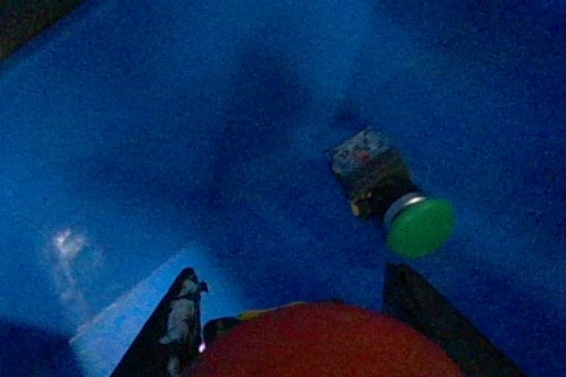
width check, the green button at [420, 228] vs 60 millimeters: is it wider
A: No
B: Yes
A: No
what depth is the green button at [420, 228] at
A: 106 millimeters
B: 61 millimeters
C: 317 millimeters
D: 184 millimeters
C: 317 millimeters
